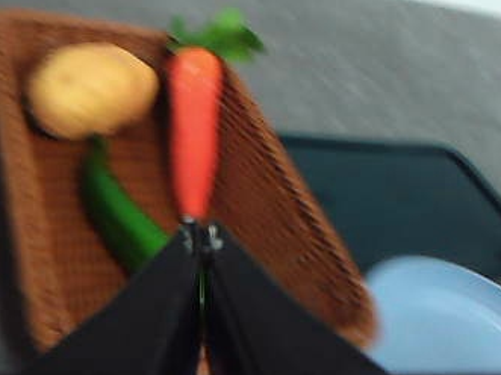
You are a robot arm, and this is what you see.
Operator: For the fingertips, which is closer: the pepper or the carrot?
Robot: The pepper
